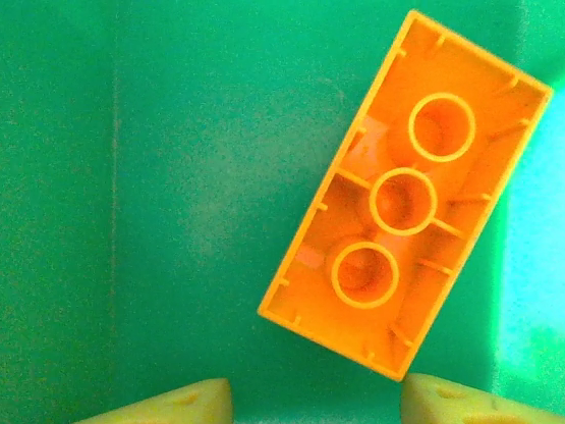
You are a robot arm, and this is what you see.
Side of the orange brick at (x=408, y=260) with respect to the end effector: left or right?
=> right
State the lateral offset of the green bin at (x=189, y=153) with respect to the gripper tips. In cm, please. A rough figure will do.
=> left by 3
In the gripper's own coordinates, how far up or down is the orange brick at (x=408, y=260) from its approach axis in cm? A rough figure will do.
=> up by 3
